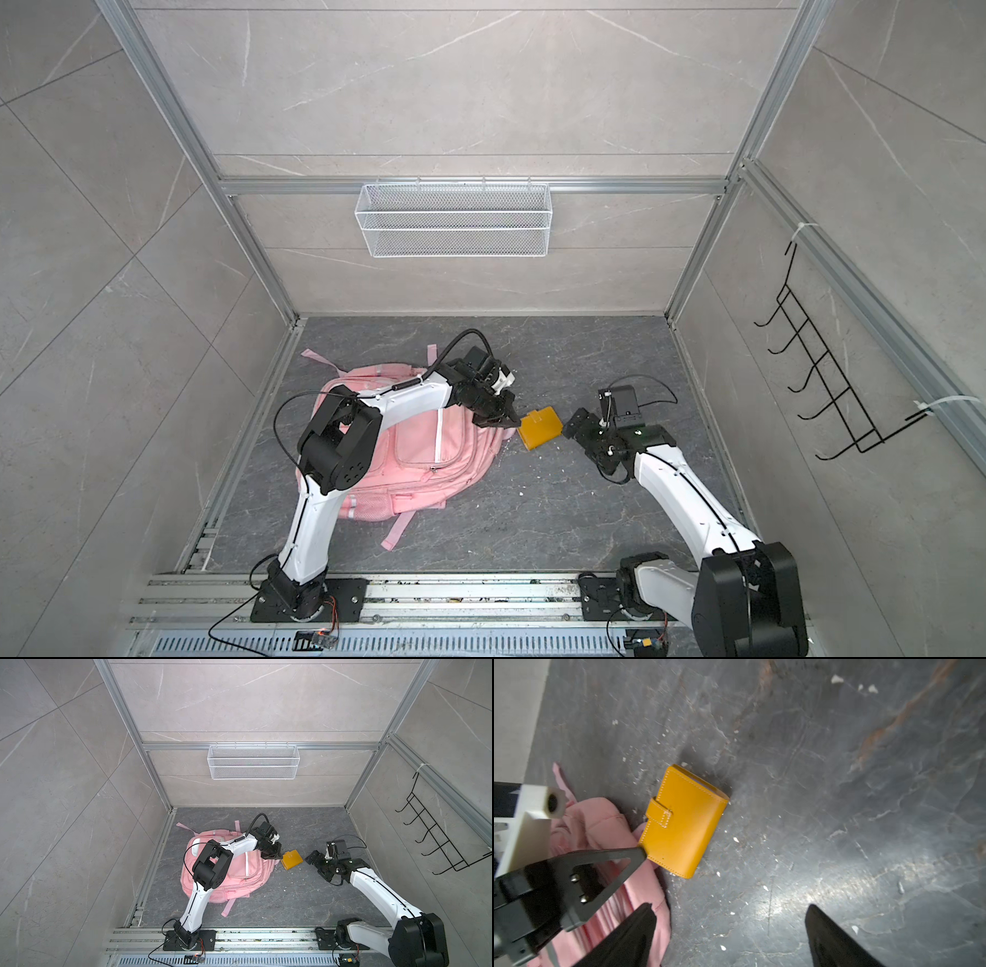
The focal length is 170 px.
Does the bag @ column 600, row 824 lie on the left-hand or right-hand side of the gripper? Format: JSON
=> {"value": "left"}
The yellow wallet @ column 683, row 821 closer than 5.3 cm to the fingertips? Format: JSON
=> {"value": false}
How much does the wrist need to advance for the fingertips to be even with the bag @ column 600, row 824? Answer in centimetres. Format: JSON
=> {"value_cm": 15.4}
